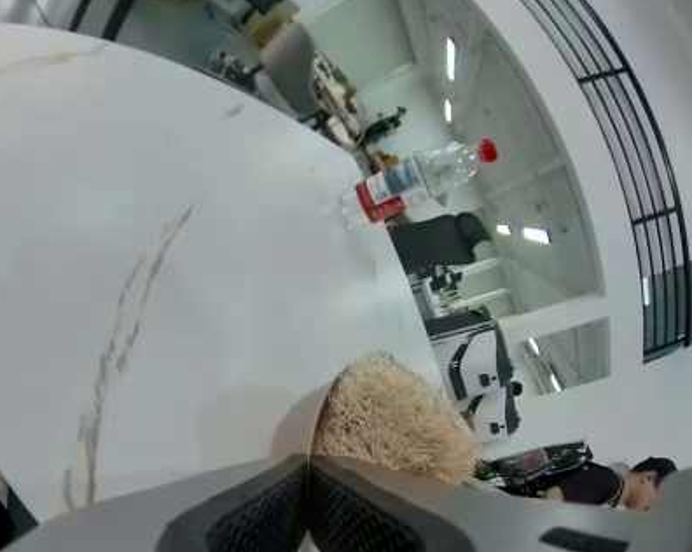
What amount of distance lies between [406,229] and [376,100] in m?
5.961

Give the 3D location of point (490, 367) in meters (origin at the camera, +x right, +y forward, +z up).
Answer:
(1.174, 1.946, -0.689)

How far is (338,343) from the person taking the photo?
24.8 centimetres

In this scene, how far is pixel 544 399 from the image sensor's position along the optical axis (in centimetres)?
263.0

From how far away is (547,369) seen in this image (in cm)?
490.7

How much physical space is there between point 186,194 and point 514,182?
5553 millimetres

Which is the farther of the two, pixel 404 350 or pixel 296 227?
pixel 404 350

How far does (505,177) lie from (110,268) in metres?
5.900

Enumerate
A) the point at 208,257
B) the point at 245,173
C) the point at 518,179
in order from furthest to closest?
the point at 518,179, the point at 245,173, the point at 208,257

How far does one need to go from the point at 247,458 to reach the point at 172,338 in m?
0.076

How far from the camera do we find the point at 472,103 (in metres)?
4.683

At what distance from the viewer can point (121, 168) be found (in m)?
0.110

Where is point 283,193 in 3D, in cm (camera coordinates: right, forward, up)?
(-6.0, 26.2, 8.5)

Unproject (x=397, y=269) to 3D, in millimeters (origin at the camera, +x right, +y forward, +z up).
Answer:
(117, 612, 15)

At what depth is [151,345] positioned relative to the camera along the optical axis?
94mm

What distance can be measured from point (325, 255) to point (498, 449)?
297.3 cm

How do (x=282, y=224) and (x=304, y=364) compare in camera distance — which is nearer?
(x=304, y=364)

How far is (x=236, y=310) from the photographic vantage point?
14.9 cm

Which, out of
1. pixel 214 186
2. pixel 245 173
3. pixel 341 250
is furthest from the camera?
pixel 341 250

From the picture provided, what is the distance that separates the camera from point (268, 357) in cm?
15.8

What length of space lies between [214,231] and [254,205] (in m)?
0.059

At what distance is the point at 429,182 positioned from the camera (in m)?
0.343

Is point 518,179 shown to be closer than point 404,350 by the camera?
No
